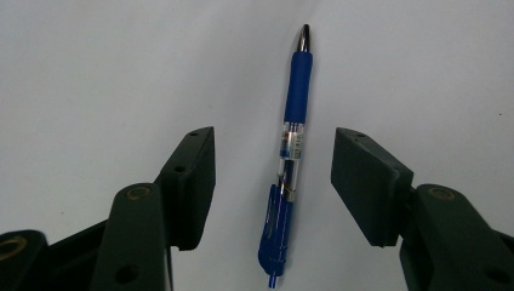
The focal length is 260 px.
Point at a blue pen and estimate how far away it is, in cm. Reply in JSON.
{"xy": [283, 192], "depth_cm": 14.7}
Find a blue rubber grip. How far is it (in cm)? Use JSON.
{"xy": [295, 114], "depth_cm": 14.5}
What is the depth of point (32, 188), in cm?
18.8
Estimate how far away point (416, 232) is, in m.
0.070
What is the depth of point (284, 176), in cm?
14.8
